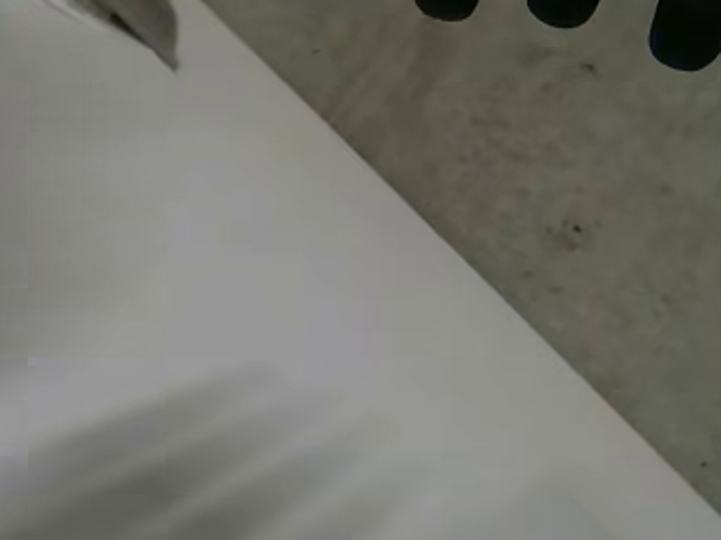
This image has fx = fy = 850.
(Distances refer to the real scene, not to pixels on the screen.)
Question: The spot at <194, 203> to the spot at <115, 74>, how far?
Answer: Approx. 4.6in.

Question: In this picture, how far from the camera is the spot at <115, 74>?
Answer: Approx. 19.8in.

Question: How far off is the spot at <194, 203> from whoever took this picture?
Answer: Approx. 17.5in.

